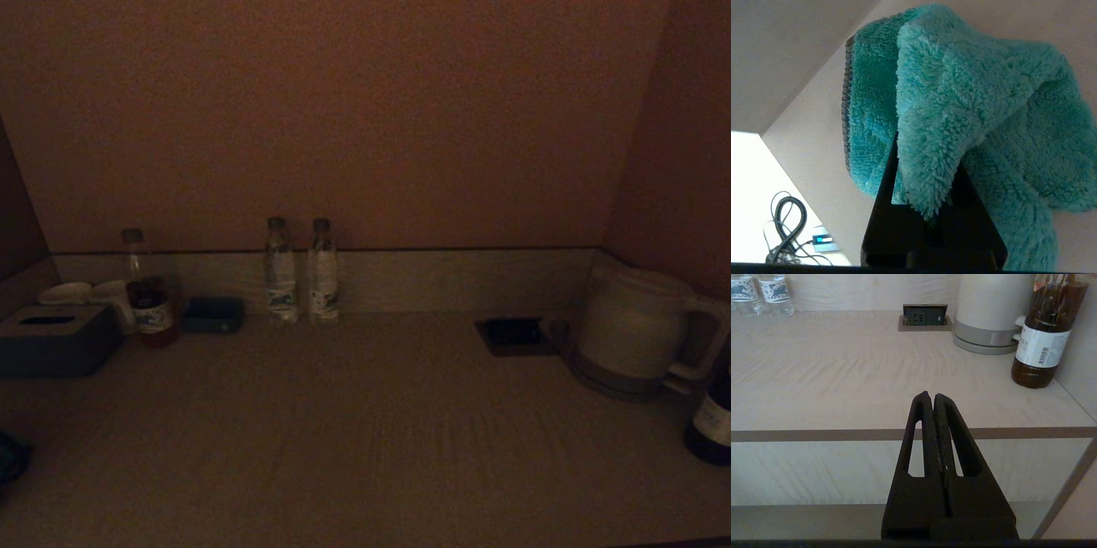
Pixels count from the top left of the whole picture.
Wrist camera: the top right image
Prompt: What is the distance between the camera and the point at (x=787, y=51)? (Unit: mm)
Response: 164 millimeters

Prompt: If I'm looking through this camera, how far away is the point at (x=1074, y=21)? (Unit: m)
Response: 0.149 meters

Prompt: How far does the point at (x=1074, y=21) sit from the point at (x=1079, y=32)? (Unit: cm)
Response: 0.7 centimeters

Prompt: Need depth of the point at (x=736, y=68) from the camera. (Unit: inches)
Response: 5.8 inches

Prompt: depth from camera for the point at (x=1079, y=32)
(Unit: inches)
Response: 5.8 inches

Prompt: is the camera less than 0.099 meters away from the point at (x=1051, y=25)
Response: nope

